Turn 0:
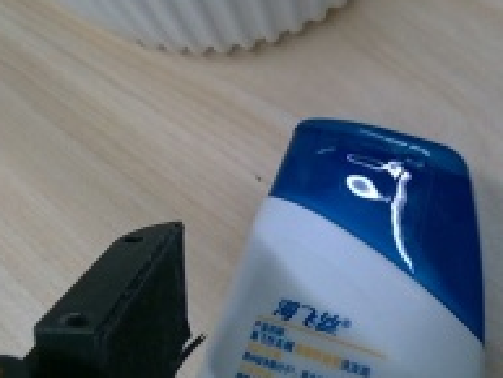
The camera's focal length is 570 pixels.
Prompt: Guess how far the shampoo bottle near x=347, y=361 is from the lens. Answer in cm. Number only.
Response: 10.0

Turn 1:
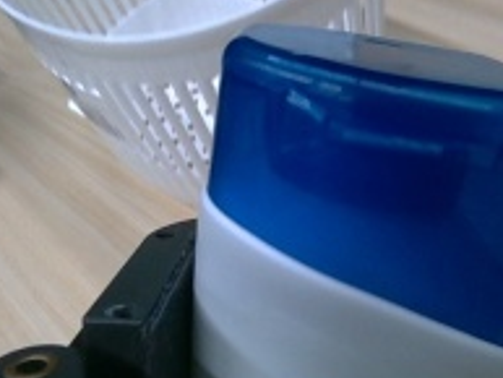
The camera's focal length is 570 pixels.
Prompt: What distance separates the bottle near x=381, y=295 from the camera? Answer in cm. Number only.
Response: 6.7

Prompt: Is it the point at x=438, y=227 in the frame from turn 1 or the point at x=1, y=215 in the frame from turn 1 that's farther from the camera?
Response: point at x=1, y=215 in the frame from turn 1

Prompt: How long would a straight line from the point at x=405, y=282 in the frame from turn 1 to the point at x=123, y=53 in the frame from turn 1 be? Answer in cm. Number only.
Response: 13.5

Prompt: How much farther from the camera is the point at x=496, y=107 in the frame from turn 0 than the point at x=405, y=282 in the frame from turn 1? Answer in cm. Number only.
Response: 8.1

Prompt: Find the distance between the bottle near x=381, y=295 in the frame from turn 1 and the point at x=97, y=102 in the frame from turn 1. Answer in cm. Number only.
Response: 16.4

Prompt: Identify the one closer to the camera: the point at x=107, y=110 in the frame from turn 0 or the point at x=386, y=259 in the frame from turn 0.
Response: point at x=386, y=259 in the frame from turn 0

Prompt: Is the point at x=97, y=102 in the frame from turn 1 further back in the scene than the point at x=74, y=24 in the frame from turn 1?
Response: Nope.

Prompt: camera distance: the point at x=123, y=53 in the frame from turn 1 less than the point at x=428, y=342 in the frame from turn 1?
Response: Nope.

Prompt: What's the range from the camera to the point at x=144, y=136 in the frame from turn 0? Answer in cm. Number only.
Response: 16.9

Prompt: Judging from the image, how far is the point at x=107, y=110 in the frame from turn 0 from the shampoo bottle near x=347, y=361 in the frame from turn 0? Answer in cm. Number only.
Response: 11.1

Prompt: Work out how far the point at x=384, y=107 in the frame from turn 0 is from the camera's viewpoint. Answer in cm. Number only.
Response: 15.6

